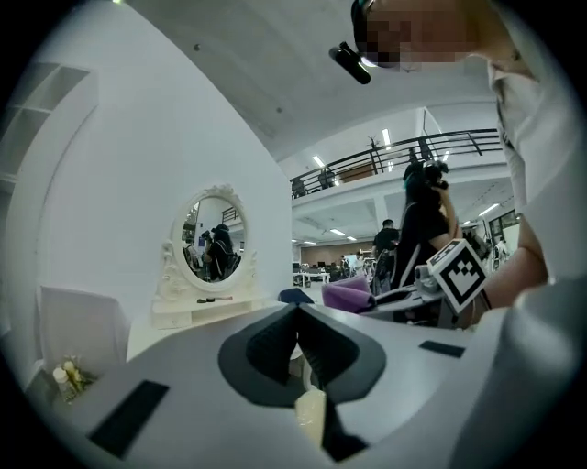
Seen from the camera, the cloth located at (346, 294) lies at a depth of 0.20 m.
Between the spot at (223, 213) and the spot at (325, 185), the one that comes first in depth is the spot at (223, 213).
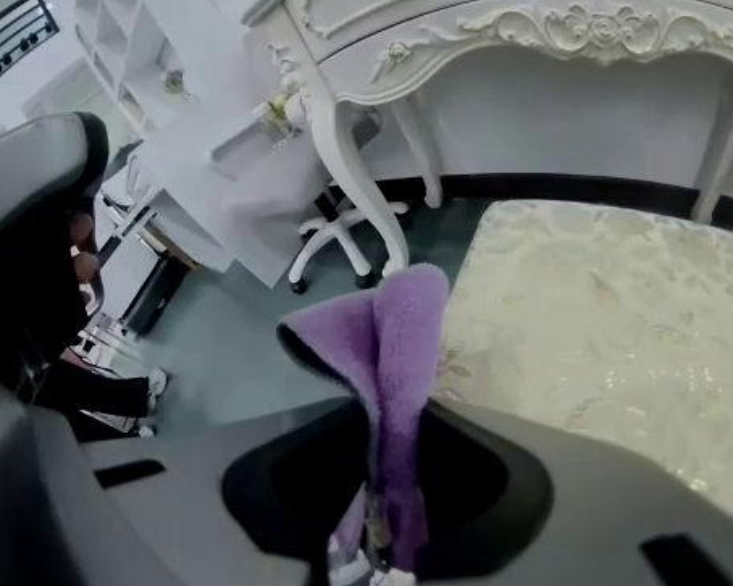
Seen from the camera, the purple cloth located at (397, 333) lies at a depth of 0.10 m.
Between the spot at (381, 439) and the spot at (388, 70), the one that comes first in depth is the spot at (381, 439).
